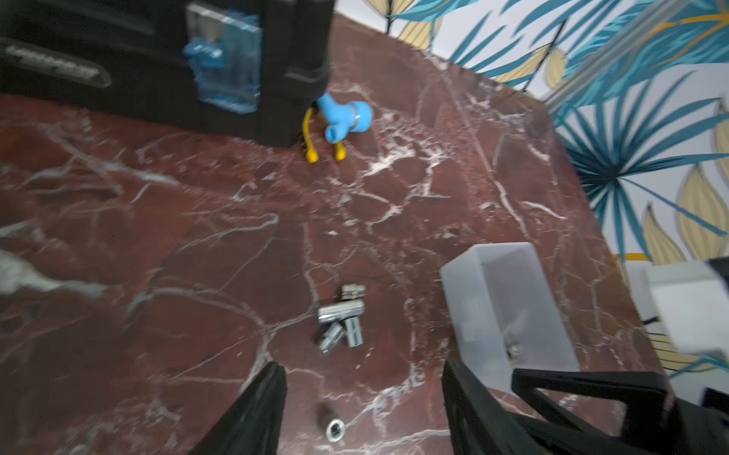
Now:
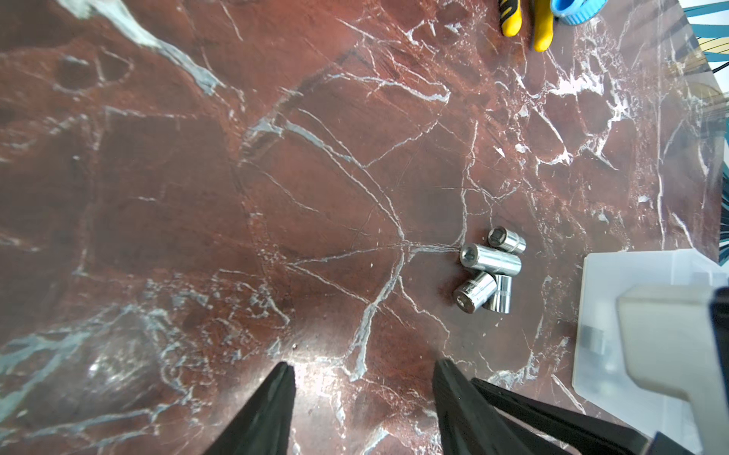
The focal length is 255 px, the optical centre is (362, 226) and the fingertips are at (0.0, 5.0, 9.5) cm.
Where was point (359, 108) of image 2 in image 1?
[206, 257]
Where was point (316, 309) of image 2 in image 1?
[200, 402]
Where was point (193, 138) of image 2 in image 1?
[89, 327]
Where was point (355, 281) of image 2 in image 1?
[228, 370]
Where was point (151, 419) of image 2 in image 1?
out of view
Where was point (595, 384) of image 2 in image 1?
[481, 368]
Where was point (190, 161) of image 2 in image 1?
[89, 342]
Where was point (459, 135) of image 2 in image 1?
[293, 238]
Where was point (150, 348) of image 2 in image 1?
out of view
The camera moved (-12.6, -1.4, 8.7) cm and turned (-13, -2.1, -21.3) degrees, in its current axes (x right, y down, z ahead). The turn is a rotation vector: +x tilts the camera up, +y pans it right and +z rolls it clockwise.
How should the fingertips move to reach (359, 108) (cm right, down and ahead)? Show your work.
Match in image 1: (206, 257)
Lens distortion: small
With the camera's turn undone = (206, 257) rotated by (13, 2.1, 21.3) degrees = (225, 143)
Parallax in x = 225 − 359 = -134 px
Pixels from centre = 225 − 362 = -137 px
Depth = (focal length × move right − pixels from centre × move ahead) / parallax = (255 × (-12.6) − (-137) × 8.7) / (-134) = (-3213 − (-1191.9)) / (-134) = -2021.1 / (-134) = 15.1 cm
Right of the camera ≈ -0.2 cm
Down from the camera ≈ -6.6 cm
Offset = (right, down, depth) − fingertips = (-0.2, -6.6, 15.1) − (0.0, 5.0, 9.5) = (-0.2, -11.6, 5.6) cm
Between the fingers? no
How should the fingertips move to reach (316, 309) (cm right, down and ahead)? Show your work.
Match in image 1: (200, 402)
Lens distortion: small
With the camera's turn undone = (200, 402) rotated by (13, 2.1, 21.3) degrees = (190, 267)
Parallax in x = 190 − 316 = -126 px
Pixels from centre = 190 − 362 = -172 px
Depth = (focal length × move right − pixels from centre × move ahead) / parallax = (255 × (-12.6) − (-172) × 8.7) / (-126) = (-3213 − (-1496.4)) / (-126) = -1716.6 / (-126) = 13.6 cm
Right of the camera ≈ -2.5 cm
Down from the camera ≈ 4.1 cm
Offset = (right, down, depth) − fingertips = (-2.5, 4.1, 13.6) − (0.0, 5.0, 9.5) = (-2.5, -0.9, 4.1) cm
Between the fingers? no
